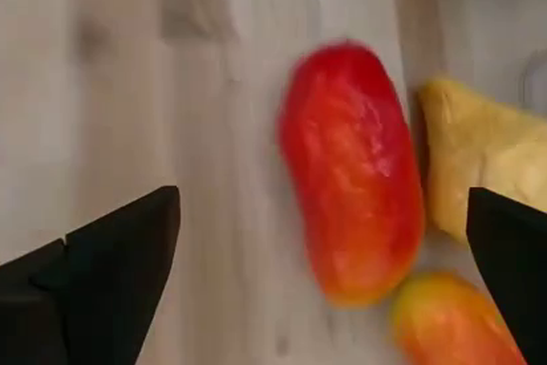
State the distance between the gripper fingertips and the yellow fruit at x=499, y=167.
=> 0.110 m
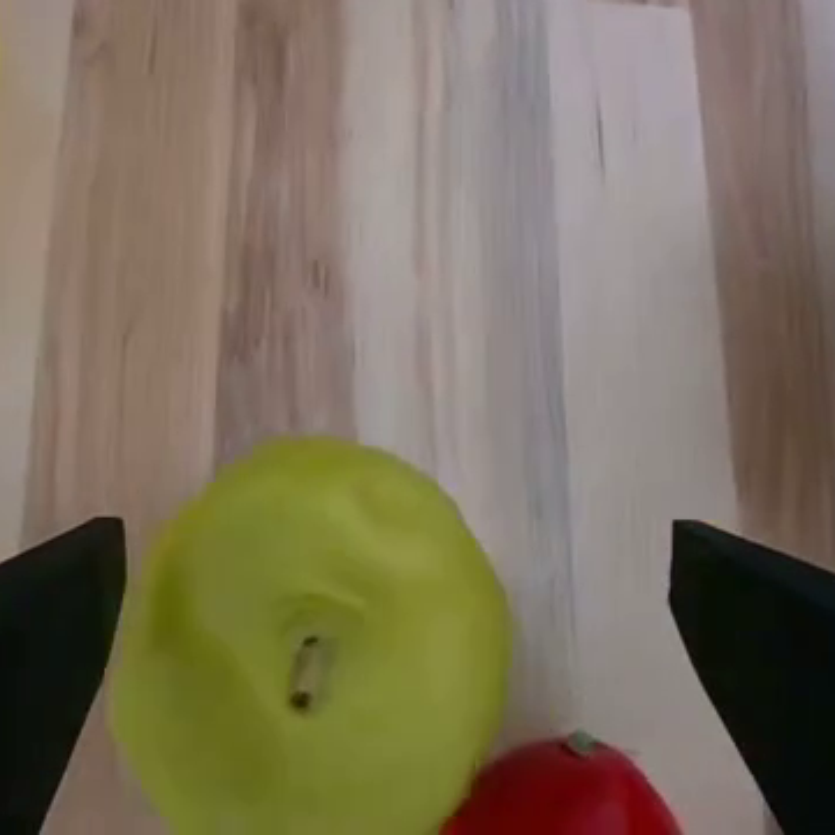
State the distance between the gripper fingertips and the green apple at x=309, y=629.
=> 0.018 m
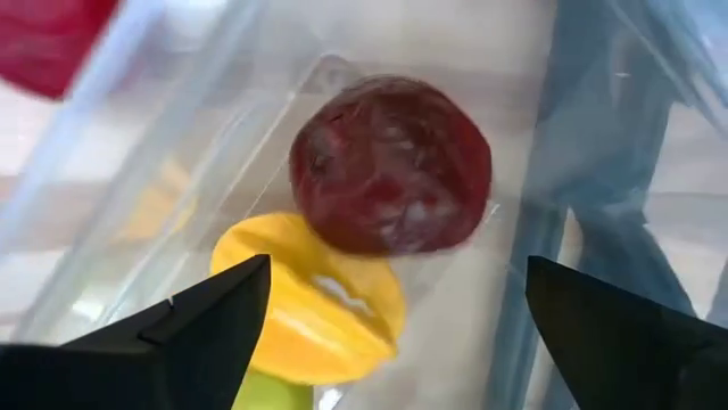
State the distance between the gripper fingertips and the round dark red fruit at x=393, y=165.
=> 0.039 m
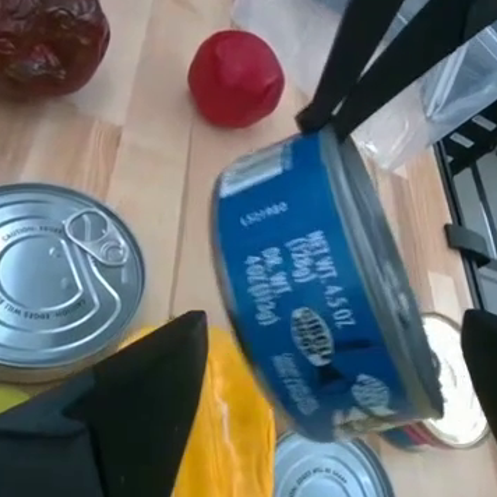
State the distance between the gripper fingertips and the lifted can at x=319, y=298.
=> 0.025 m
